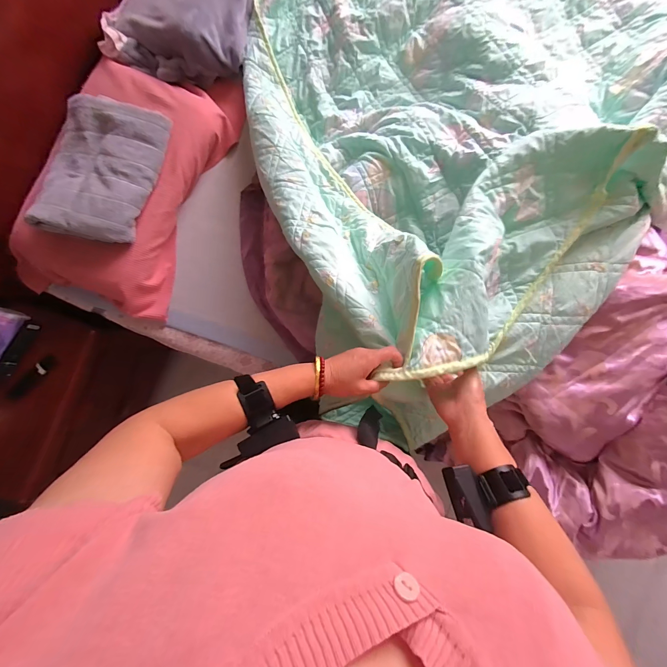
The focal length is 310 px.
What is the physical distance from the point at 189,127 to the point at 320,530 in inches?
36.66

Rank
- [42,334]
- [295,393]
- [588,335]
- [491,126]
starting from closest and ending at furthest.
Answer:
[295,393] → [588,335] → [491,126] → [42,334]

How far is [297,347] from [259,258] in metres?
0.267

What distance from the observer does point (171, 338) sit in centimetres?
85.1

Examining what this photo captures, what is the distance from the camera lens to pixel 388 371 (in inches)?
16.63

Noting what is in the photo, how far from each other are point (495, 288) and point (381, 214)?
0.335m

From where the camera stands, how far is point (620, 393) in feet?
1.974

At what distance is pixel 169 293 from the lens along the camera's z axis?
0.859 m

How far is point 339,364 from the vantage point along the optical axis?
1.344ft

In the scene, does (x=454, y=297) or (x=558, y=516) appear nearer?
(x=454, y=297)

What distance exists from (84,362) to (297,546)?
3.356ft

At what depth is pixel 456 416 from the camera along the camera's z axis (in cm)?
42.4

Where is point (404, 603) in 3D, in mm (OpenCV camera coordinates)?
(33, 127, 144)

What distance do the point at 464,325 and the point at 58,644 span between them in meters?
0.436

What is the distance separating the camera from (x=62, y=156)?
73.1 cm

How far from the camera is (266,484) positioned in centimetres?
17.5

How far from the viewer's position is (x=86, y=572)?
0.455 ft

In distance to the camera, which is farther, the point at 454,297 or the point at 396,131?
the point at 396,131

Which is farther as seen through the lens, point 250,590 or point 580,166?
point 580,166

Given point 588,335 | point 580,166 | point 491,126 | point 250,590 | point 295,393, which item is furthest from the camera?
point 491,126

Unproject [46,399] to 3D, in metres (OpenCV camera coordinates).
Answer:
(-0.802, 0.184, 0.858)

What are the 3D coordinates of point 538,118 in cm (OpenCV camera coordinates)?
(43.6, -45.6, 65.1)

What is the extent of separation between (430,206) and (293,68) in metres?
0.570
